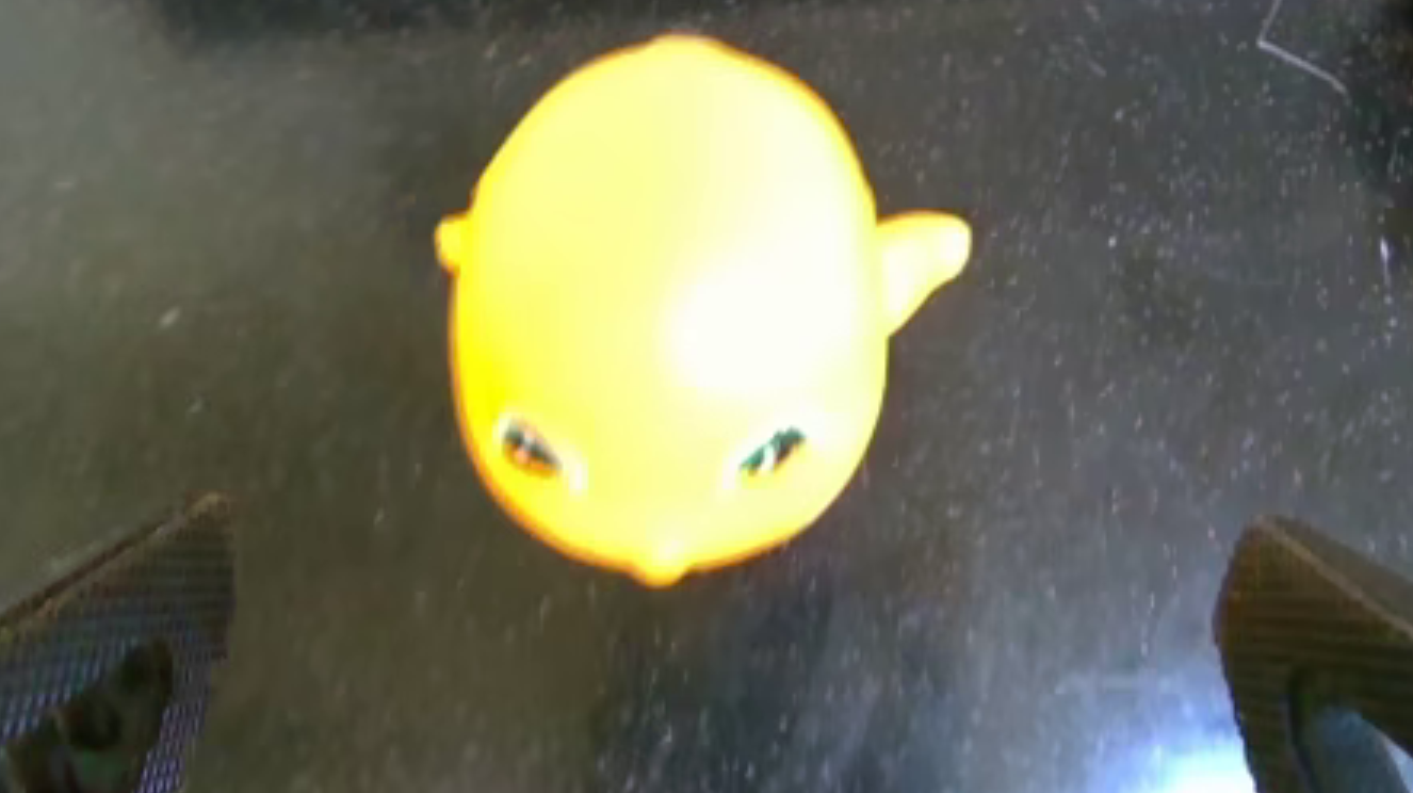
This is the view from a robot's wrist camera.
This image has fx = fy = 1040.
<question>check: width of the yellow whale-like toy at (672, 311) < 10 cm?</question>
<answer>Yes.</answer>
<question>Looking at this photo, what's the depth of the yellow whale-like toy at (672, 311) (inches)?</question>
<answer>Close to 4.7 in.</answer>
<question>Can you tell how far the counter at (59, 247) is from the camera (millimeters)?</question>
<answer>281 mm from the camera.</answer>
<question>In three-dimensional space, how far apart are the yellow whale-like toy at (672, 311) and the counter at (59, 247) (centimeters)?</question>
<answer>Straight line: 23.3 cm.</answer>
